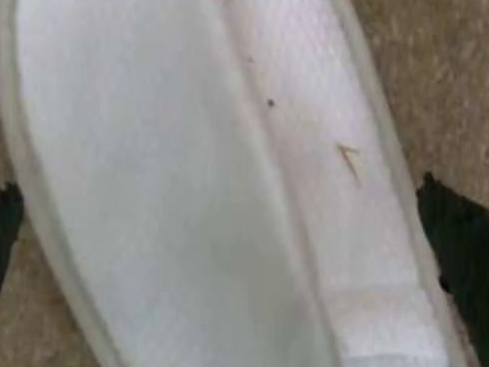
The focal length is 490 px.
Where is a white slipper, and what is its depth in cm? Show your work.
Location: (200, 134)
Edges: (53, 269), (398, 142)
Size in the image = sqrt((398 - 53)**2 + (269 - 142)**2) = 368 px
True size ~ 12.1 cm
Depth = focal length * true size / size in the image = 490 * 12.1 / 368 = 16.1 cm
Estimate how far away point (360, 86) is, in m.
0.16
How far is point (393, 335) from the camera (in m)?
0.16
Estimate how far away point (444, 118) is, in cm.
17.1
